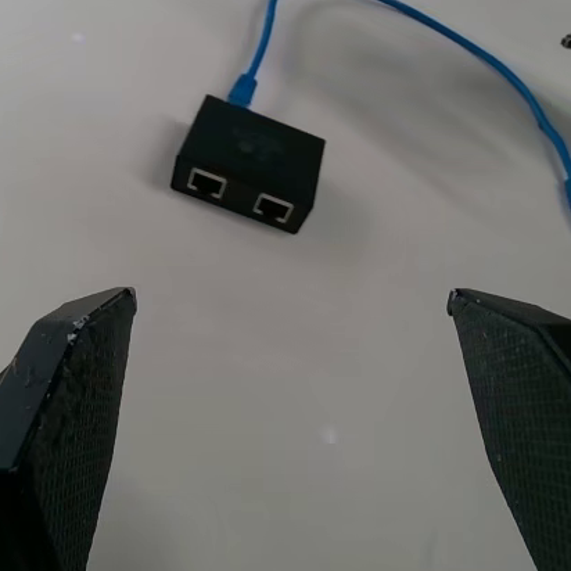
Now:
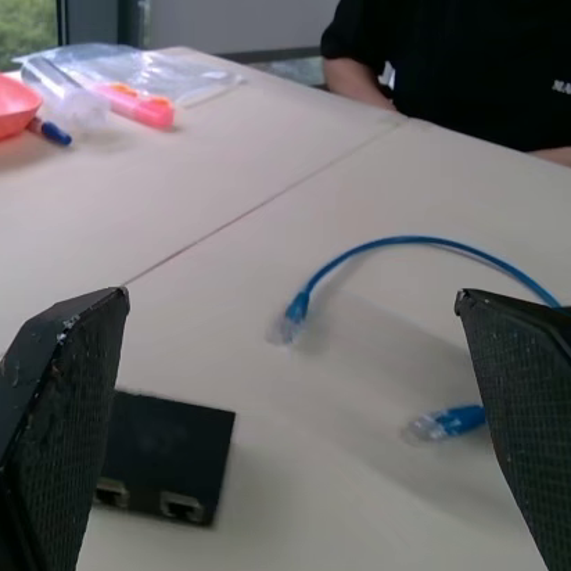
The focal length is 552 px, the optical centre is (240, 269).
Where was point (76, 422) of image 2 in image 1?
on the gripper
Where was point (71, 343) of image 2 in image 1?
on the gripper
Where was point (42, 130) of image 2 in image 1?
out of view
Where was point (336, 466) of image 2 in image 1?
[217, 43]
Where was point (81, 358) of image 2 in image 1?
on the gripper
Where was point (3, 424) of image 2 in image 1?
on the gripper
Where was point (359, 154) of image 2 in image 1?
out of view
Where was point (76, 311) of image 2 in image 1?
on the gripper
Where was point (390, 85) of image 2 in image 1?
out of view
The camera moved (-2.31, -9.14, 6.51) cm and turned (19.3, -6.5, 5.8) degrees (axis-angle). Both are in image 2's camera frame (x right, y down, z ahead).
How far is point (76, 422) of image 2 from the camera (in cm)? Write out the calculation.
Match in image 1: it moves with the camera, so can't triangulate
Depth by eye: about 7.3 cm
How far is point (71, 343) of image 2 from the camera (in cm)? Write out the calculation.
Match in image 1: it moves with the camera, so can't triangulate
Depth by eye: about 7.2 cm
